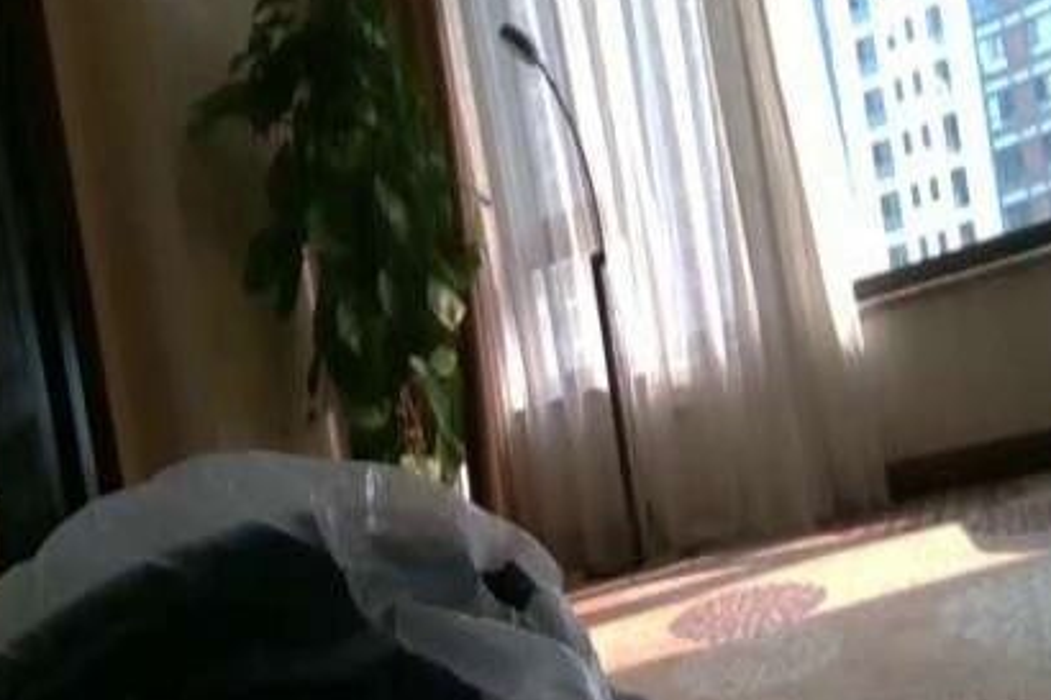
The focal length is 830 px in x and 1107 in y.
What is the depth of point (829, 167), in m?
2.522
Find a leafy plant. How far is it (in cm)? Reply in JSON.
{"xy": [319, 85], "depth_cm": 236.4}
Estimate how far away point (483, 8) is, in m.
2.983
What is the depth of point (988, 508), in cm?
211.9
